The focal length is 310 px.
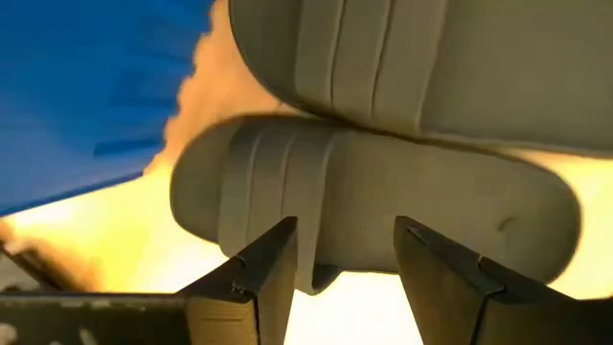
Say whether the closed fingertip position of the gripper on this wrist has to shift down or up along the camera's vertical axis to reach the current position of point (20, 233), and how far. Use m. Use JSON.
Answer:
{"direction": "down", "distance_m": 0.039}

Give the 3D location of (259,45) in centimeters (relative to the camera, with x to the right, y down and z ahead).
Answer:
(-3.3, -8.6, 20.3)

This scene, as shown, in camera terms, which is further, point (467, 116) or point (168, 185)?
point (168, 185)

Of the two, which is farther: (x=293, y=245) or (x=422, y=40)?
(x=422, y=40)

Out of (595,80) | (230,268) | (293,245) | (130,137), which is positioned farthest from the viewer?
(130,137)

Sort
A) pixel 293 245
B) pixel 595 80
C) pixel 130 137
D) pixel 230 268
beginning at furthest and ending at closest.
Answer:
pixel 130 137, pixel 595 80, pixel 293 245, pixel 230 268

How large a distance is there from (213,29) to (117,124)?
0.295ft

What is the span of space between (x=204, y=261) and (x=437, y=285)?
0.23 meters

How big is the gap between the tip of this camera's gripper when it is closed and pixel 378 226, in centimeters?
10.2

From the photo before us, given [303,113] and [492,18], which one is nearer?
[492,18]

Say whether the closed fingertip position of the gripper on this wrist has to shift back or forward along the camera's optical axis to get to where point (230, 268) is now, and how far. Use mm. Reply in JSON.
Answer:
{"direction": "back", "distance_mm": 43}

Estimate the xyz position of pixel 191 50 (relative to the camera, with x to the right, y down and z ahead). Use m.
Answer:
(-0.079, -0.084, 0.206)

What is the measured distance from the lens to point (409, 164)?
192mm

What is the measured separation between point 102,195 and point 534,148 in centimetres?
32.6

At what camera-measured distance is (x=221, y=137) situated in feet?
0.74

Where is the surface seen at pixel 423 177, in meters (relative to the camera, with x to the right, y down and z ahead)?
(0.071, 0.001, 0.192)

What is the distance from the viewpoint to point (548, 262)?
186 mm

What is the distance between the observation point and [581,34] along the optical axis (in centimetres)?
15.7

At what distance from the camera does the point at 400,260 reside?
9.5cm

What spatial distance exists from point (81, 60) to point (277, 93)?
108 millimetres

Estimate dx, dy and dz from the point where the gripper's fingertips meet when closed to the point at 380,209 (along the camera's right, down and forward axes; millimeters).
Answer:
(36, 3, 91)

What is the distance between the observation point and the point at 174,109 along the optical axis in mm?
230

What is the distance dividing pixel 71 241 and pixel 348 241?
26.7 centimetres

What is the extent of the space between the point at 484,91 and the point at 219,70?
171mm

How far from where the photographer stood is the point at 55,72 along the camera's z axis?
13.0cm

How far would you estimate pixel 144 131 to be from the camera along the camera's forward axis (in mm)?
215

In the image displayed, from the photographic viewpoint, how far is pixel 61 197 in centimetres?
18.9
